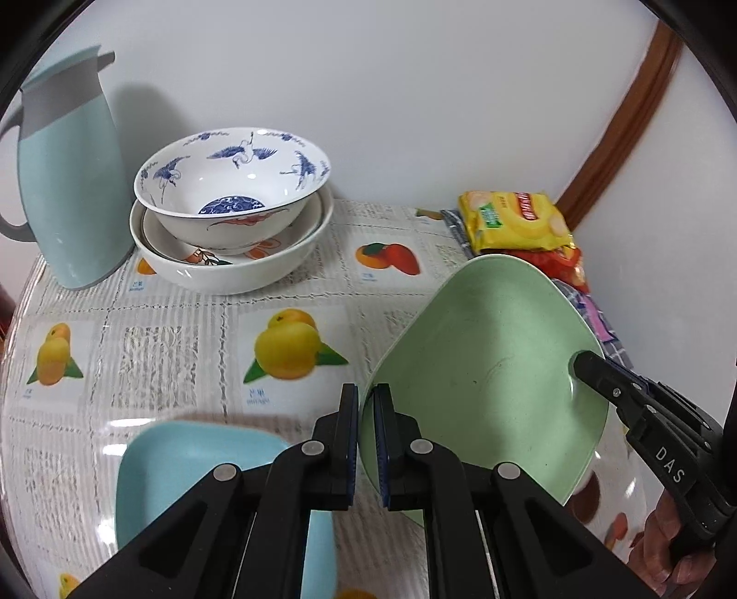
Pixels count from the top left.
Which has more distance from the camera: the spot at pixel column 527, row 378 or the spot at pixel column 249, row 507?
The spot at pixel column 527, row 378
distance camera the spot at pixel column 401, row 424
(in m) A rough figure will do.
0.09m
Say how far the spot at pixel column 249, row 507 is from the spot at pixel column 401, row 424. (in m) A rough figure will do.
0.05m
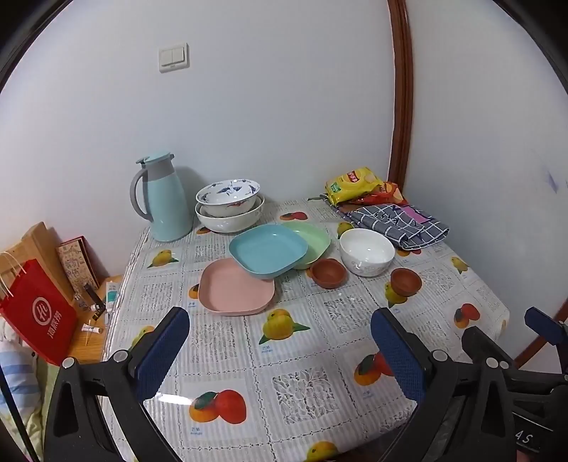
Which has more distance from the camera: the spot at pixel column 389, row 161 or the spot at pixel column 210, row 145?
The spot at pixel column 389, row 161
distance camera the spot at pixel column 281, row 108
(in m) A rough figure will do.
0.57m
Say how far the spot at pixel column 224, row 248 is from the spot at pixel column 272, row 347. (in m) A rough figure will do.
0.29m
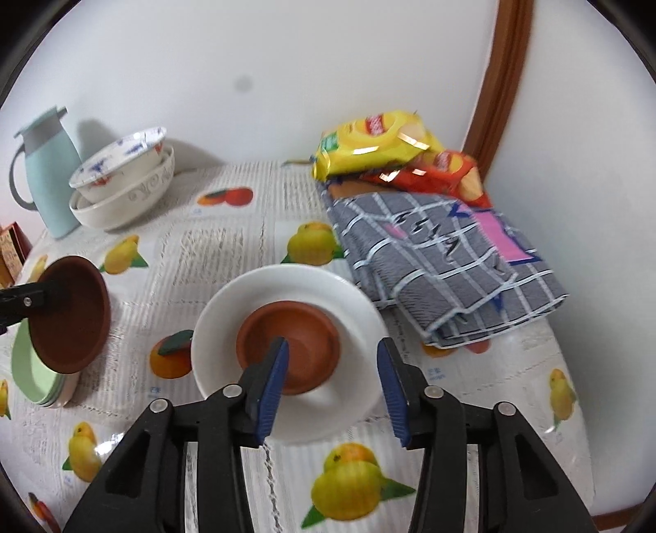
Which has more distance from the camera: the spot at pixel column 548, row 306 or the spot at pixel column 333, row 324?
The spot at pixel column 548, row 306
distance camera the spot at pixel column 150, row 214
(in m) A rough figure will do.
0.29m
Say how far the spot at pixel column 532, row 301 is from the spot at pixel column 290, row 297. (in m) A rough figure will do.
0.26m
